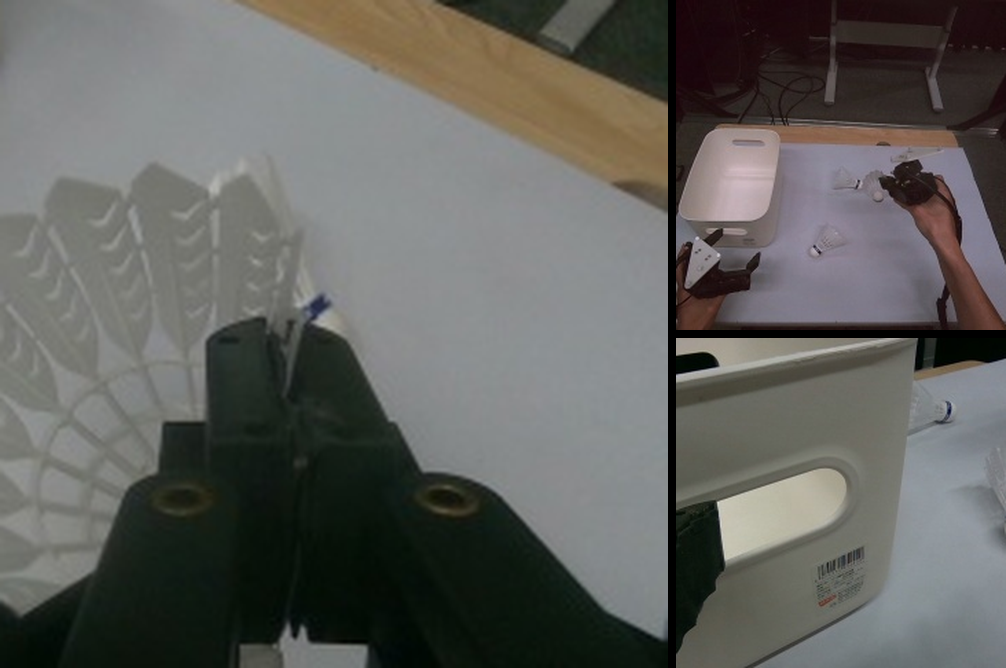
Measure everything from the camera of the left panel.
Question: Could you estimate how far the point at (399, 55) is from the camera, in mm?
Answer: 436 mm

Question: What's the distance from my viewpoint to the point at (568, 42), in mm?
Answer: 1410 mm

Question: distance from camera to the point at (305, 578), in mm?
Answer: 81 mm

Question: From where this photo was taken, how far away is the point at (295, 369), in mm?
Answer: 102 mm

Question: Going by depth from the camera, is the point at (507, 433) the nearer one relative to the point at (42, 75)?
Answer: Yes

